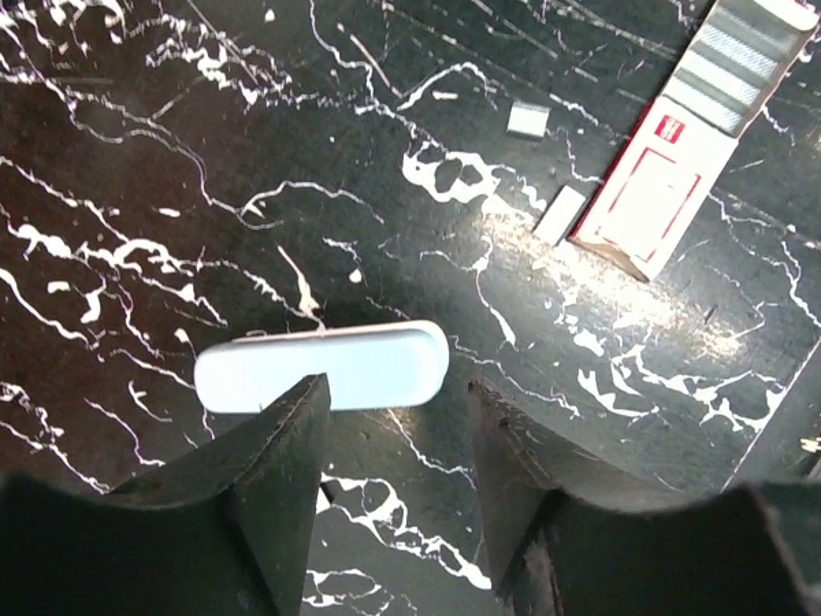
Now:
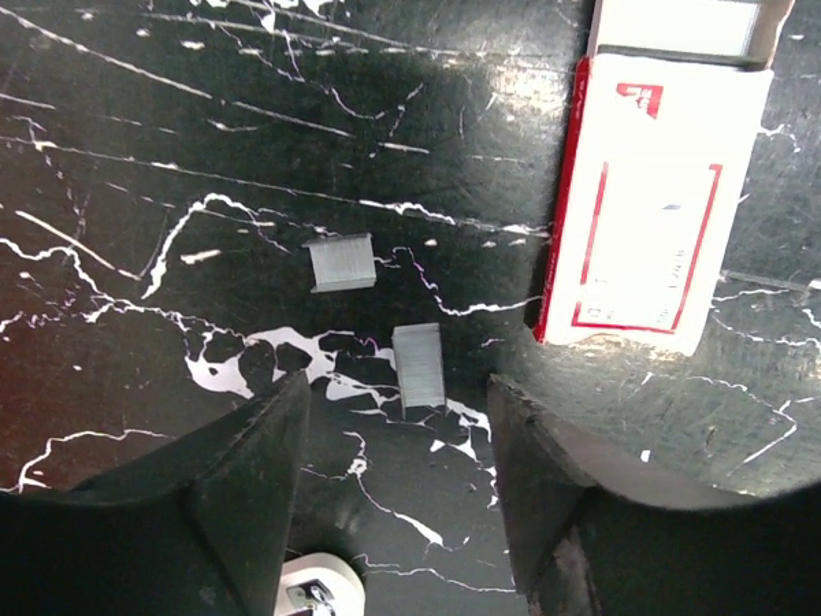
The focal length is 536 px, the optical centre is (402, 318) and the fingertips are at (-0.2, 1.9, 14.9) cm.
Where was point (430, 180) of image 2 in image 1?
[592, 96]
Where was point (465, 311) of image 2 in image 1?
[586, 179]
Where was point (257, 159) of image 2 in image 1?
[503, 53]
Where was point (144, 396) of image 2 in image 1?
[364, 171]
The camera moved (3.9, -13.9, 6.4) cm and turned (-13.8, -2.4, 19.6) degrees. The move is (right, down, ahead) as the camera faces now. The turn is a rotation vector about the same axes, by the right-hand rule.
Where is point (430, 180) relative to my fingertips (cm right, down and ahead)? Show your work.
Same point in image 1: (592, 96)
Lens distortion: small
Without the rotation = (592, 96) rotated by (13.8, 2.4, -19.6) degrees = (525, -147)
Disparity in y = -147 − 180 = -327 px
Pixels from centre = -147 − 318 = -465 px
Depth = (focal length × move down − pixels from centre × move ahead) ÷ disparity = (536 × (-13.9) − (-465) × 6.4) ÷ (-327) = (-7450.4 − (-2976)) ÷ (-327) = -4474.4 ÷ (-327) = 13.7 cm
Right of the camera = (x − centre x) × depth ÷ focal length = (430 − 402) × 13.7 ÷ 536 = 0.7 cm
Down from the camera = (y − centre y) × depth ÷ focal length = (180 − 318) × 13.7 ÷ 536 = -3.5 cm
From the fingertips = (right, down, depth) − fingertips = (0.7, -3.5, 13.7) − (-0.2, 1.9, 14.9) = (0.9, -5.4, -1.2) cm
Between the fingers? no
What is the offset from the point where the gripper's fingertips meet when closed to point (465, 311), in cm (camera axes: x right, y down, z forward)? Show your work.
Same point in image 1: (586, 179)
Lens distortion: small
Without the rotation = (586, 179) rotated by (13.8, 2.4, -19.6) degrees = (545, -40)
Disparity in y = -40 − 311 = -351 px
Pixels from centre = -40 − 318 = -358 px
Depth = (focal length × move down − pixels from centre × move ahead) ÷ disparity = (536 × (-13.9) − (-358) × 6.4) ÷ (-351) = (-7450.4 − (-2291.2)) ÷ (-351) = -5159.2 ÷ (-351) = 14.7 cm
Right of the camera = (x − centre x) × depth ÷ focal length = (465 − 402) × 14.7 ÷ 536 = 1.7 cm
Down from the camera = (y − centre y) × depth ÷ focal length = (311 − 318) × 14.7 ÷ 536 = -0.2 cm
From the fingertips = (right, down, depth) − fingertips = (1.7, -0.2, 14.7) − (-0.2, 1.9, 14.9) = (1.9, -2.1, -0.2) cm
Between the fingers? maybe
